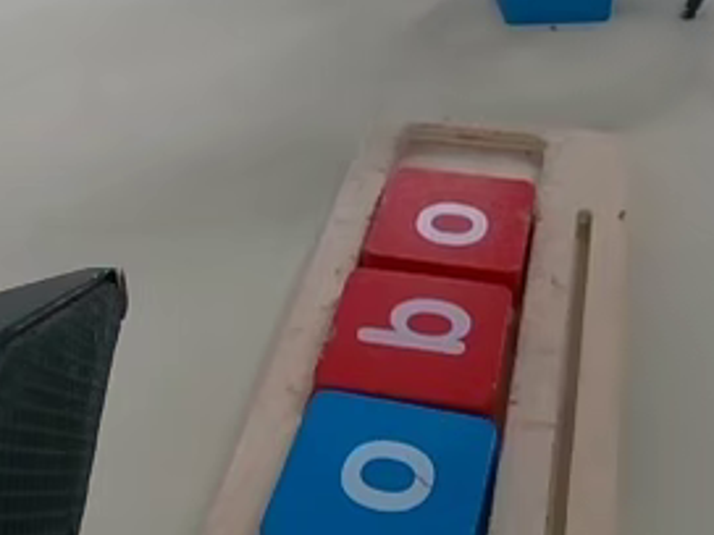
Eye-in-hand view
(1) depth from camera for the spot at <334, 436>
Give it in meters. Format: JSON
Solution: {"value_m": 0.17}
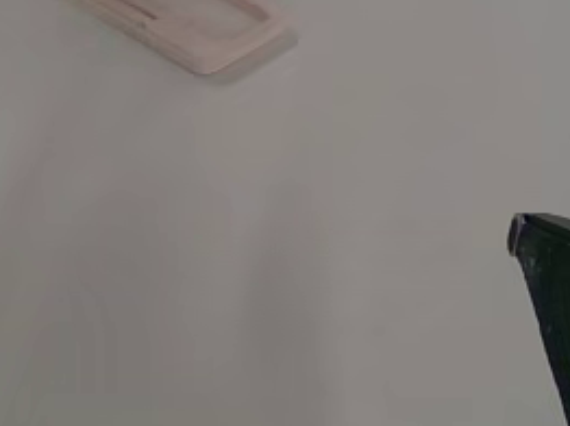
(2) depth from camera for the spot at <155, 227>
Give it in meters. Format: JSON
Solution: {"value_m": 0.24}
